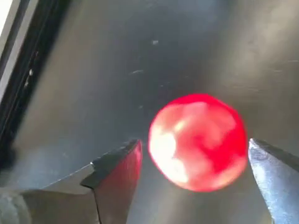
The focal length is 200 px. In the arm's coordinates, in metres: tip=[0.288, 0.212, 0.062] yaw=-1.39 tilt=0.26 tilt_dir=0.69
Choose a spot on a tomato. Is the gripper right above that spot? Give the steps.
Tomato: at (196, 141)
Spot straight below the gripper: (198, 146)
Offset right in the picture: about -0.002 m
Offset up in the picture: about 0.002 m
Picture right, in the arm's axes = (cos(yaw), sin(yaw)) = (cos(-1.39), sin(-1.39)) = (0.180, -0.984)
Picture up, in the arm's axes = (-sin(yaw), cos(yaw)) = (0.984, 0.180)
Move = offset right * picture right + offset up * picture up = -0.002 * (0.180, -0.984) + 0.002 * (0.984, 0.180) = (0.002, 0.002) m
Goal = tip + move = (0.288, 0.212) + (0.002, 0.002) = (0.290, 0.214) m
Distance to move = sqrt(0.002^2 + 0.002^2) = 0.003 m
Lined up (within 0.02 m)? 0.003 < 0.02, so yes
